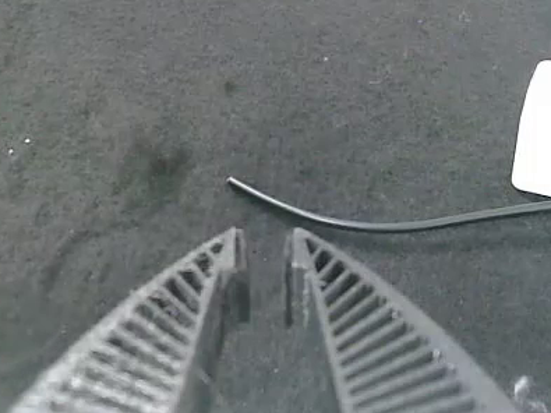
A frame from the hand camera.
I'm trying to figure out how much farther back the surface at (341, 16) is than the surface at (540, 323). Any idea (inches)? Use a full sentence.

From the viewpoint, the surface at (341, 16) is farther than the surface at (540, 323) by approximately 2.8 inches.

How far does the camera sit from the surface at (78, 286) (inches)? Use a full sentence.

The camera's distance to the surface at (78, 286) comes out to 8.3 inches.

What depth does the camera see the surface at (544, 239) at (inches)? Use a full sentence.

The surface at (544, 239) sits 8.1 inches from the camera.

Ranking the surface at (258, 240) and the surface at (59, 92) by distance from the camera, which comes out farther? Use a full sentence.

Seen from the camera, of the surface at (258, 240) and the surface at (59, 92) the further one is the surface at (59, 92).

